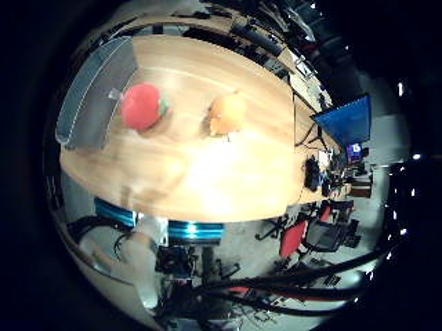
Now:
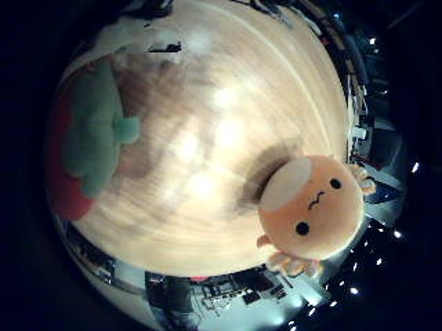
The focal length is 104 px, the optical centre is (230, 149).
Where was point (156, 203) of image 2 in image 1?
[172, 131]
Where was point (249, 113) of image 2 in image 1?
[196, 99]
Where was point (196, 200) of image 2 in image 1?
[186, 128]
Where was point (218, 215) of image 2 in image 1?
[196, 135]
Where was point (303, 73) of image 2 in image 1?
[216, 79]
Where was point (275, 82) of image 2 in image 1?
[202, 88]
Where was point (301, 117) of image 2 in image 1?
[220, 94]
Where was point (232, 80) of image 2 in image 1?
[188, 93]
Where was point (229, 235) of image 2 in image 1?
[207, 150]
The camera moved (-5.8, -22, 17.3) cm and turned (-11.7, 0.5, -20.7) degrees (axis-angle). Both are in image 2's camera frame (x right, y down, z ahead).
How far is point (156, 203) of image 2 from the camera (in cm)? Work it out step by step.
Match in image 1: (172, 131)
Lens distortion: too large to triangulate
Depth: about 8.4 cm
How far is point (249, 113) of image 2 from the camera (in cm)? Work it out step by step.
Match in image 1: (196, 99)
Lens distortion: too large to triangulate
Depth: about 9.9 cm
